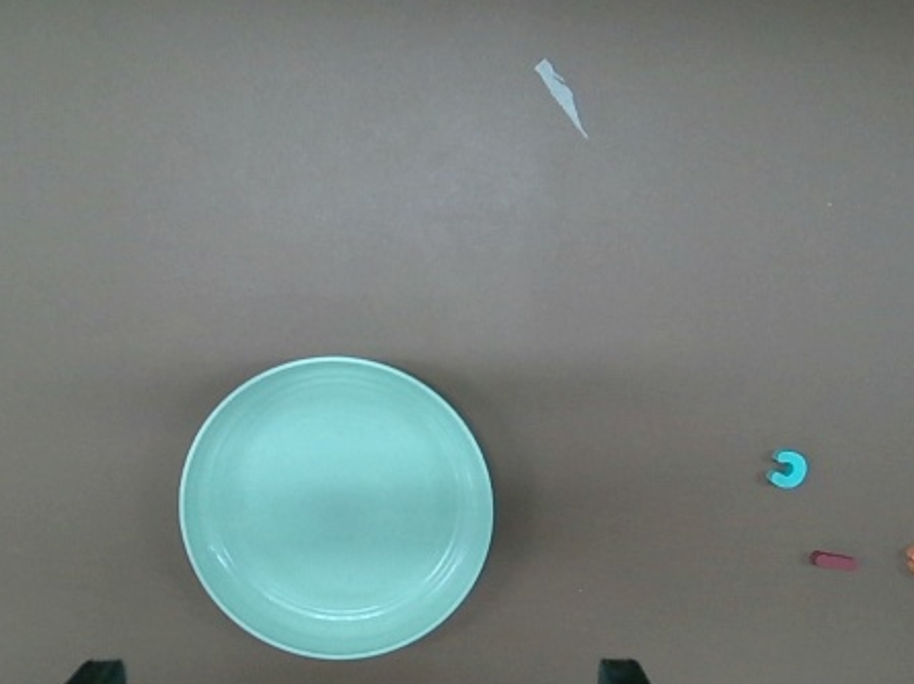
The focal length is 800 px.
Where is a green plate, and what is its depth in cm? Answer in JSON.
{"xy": [333, 485], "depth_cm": 51.9}
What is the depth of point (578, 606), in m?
0.54
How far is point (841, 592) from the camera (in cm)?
53.2
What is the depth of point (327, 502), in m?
0.52
